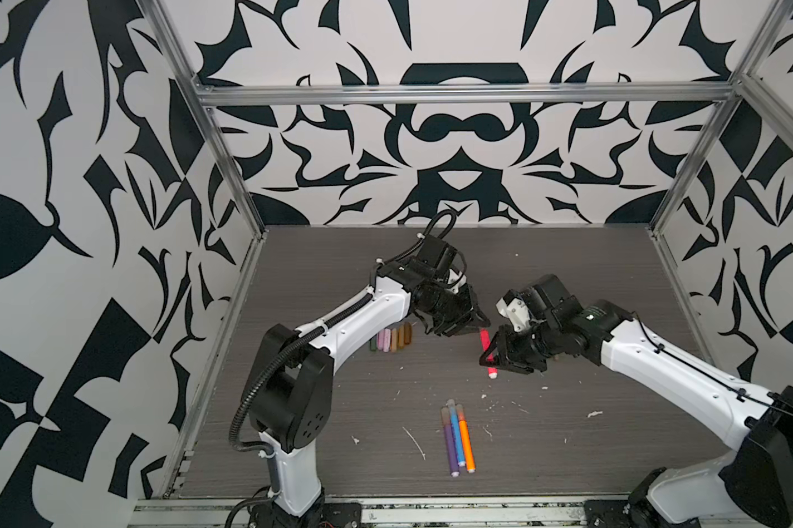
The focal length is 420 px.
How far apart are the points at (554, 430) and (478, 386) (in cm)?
17.6
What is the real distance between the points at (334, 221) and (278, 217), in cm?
16.4
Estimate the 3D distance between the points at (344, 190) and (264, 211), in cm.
26.5
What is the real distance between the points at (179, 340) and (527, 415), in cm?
76.9
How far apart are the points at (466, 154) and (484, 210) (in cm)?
19.2
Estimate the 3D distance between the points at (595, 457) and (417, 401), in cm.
37.1
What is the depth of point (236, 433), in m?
0.424
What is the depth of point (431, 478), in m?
0.805
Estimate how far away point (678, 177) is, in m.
1.135
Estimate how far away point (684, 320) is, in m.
1.071
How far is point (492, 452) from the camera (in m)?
0.842
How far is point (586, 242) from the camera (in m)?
1.262
